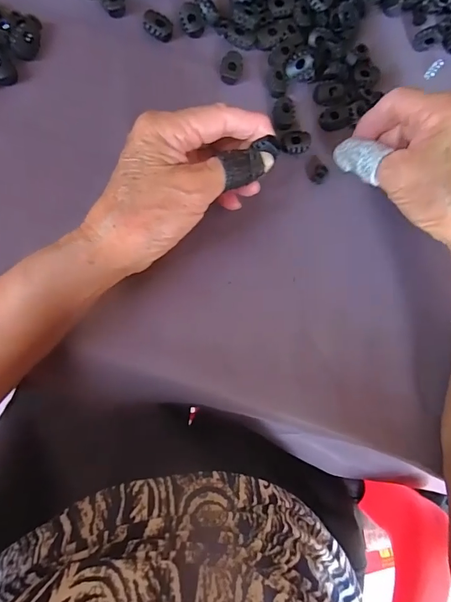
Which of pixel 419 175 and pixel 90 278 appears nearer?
pixel 90 278

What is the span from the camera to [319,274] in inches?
11.94

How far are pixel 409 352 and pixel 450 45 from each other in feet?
0.859

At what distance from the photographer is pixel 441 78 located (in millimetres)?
332

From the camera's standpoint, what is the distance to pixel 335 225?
30.5 centimetres

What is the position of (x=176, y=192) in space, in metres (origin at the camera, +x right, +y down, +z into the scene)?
(-0.027, -0.060, 0.220)

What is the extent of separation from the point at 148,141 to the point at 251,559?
0.265m

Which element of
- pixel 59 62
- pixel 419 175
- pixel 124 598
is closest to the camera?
pixel 124 598

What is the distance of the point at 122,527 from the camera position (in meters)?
0.257

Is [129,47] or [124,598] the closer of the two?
[124,598]

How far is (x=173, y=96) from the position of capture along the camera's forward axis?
0.997 feet

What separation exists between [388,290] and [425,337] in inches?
1.84

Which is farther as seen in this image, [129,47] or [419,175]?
[129,47]

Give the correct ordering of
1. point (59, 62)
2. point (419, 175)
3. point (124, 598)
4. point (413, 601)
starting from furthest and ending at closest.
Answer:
point (413, 601) → point (59, 62) → point (419, 175) → point (124, 598)

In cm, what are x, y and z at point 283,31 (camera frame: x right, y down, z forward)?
(4.5, -20.8, 30.8)

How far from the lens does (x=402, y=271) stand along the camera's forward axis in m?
0.303

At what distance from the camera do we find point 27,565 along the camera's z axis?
0.256 metres

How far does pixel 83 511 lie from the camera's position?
27.2cm

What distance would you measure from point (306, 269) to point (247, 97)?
0.140 m

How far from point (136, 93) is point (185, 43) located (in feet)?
0.174

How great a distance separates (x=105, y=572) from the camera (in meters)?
0.212

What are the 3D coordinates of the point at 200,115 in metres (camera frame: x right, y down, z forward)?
(-0.014, -0.106, 0.227)

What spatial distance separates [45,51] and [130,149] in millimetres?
135
